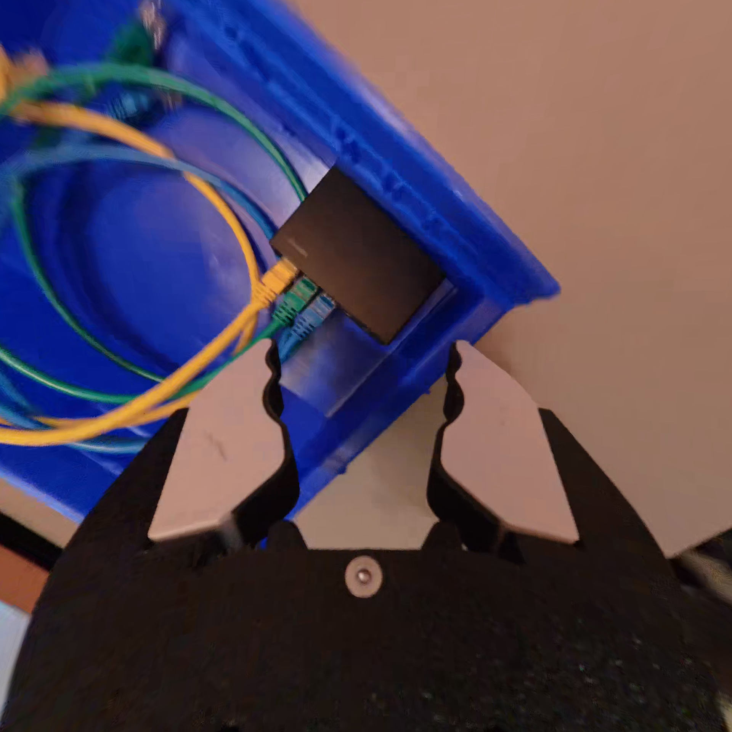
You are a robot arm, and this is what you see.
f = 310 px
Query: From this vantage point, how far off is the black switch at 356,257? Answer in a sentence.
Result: The estimated depth of the black switch at 356,257 from the camera is 6.4 inches.
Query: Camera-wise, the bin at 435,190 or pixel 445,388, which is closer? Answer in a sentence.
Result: Weighing the bin at 435,190 against pixel 445,388 for camera distance, the nearer is the bin at 435,190.
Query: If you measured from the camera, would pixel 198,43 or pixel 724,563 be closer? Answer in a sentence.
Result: Weighing pixel 198,43 against pixel 724,563 for camera distance, the nearer is pixel 198,43.
